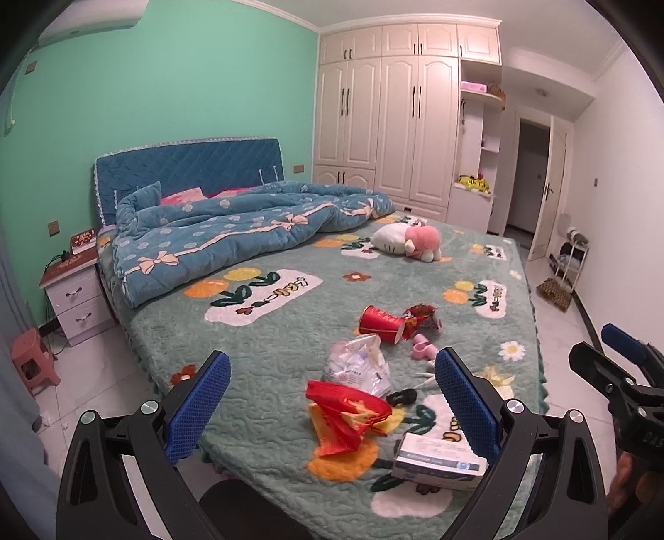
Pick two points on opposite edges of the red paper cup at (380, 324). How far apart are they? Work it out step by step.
Real size ≈ 9.3 cm
Endpoints: (360, 317), (403, 332)
Apparent size = √((403 - 360)² + (332 - 317)²) = 46 px
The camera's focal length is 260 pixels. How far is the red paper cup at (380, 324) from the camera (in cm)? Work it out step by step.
Depth = focal length · real size / apparent size = 260 · 9.3 / 46 = 52.6 cm
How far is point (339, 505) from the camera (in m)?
0.240
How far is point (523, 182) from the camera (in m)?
3.650
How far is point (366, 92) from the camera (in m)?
2.106
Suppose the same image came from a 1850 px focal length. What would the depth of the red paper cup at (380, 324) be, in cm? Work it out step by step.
Depth = focal length · real size / apparent size = 1850 · 9.3 / 46 = 374.0 cm
